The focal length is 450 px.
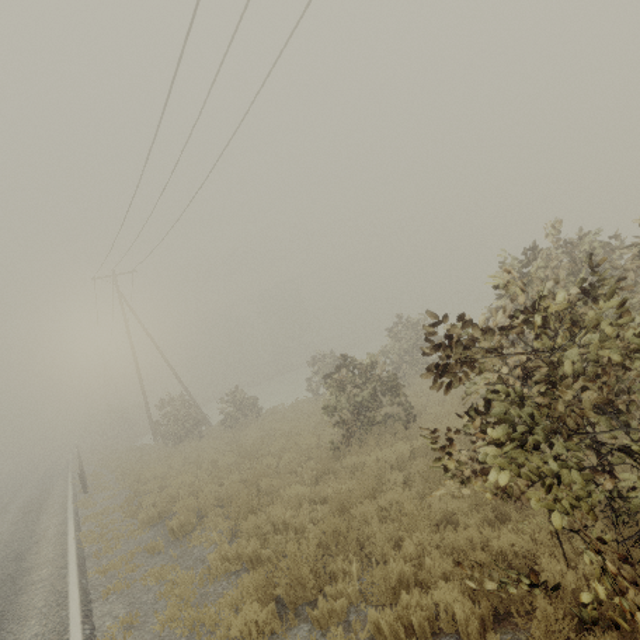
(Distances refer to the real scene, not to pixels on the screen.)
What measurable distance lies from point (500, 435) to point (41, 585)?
10485 millimetres

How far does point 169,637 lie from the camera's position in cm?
634

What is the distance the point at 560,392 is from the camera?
4.16 meters

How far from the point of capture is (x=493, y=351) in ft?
14.6

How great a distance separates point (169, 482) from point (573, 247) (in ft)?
45.9

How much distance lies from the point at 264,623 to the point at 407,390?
1201cm

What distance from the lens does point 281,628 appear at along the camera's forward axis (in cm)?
577

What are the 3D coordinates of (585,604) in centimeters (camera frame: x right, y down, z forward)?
(243, 263, 455)

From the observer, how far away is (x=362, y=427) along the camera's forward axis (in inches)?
494

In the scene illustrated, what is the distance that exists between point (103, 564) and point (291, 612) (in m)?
6.07

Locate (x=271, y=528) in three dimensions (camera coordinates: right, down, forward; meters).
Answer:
(-0.94, 3.86, 8.47)

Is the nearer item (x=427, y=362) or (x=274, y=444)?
(x=274, y=444)

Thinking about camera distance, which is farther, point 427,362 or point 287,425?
point 427,362

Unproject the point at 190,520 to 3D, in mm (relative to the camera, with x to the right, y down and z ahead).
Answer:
(-3034, 4603, 10336)

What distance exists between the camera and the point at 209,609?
6.33 metres

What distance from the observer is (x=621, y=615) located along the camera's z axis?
13.0 ft

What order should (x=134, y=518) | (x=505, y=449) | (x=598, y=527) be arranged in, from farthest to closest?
(x=134, y=518)
(x=598, y=527)
(x=505, y=449)

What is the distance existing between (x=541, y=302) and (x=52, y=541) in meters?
14.9

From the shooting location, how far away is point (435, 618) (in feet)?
17.0

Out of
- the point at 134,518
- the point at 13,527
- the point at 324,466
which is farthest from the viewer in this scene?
the point at 13,527

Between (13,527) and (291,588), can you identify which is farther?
(13,527)

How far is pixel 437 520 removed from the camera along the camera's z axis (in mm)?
7105

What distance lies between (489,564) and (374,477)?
12.9 feet
